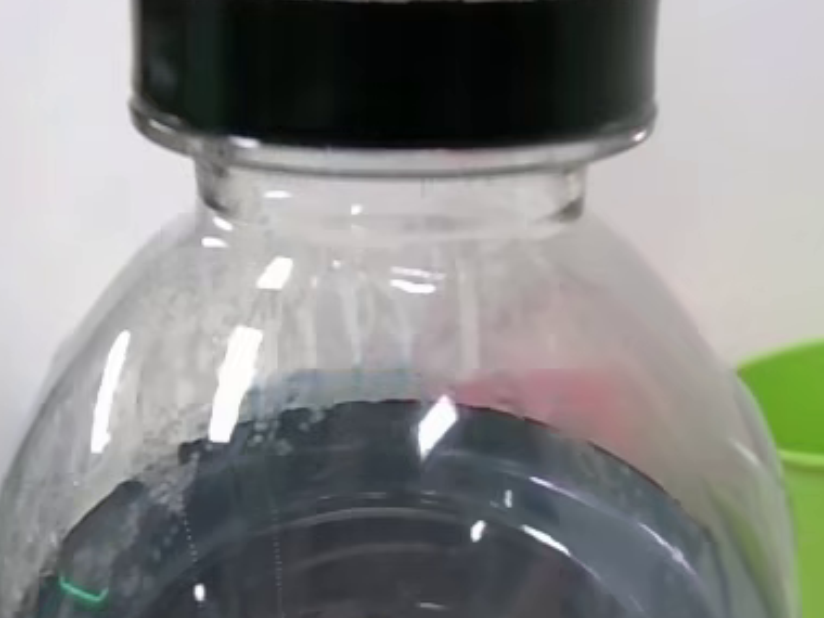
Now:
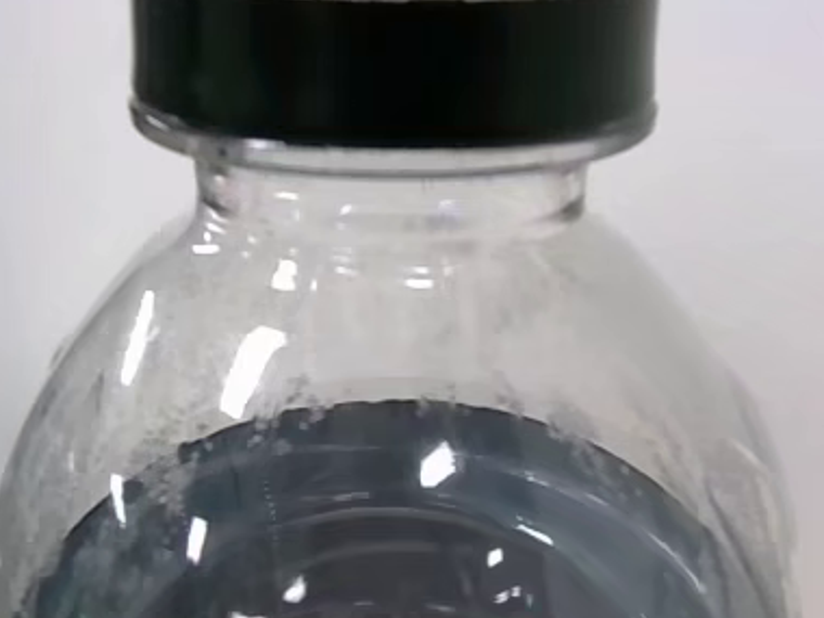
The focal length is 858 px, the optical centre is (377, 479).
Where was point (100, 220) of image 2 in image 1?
[26, 165]
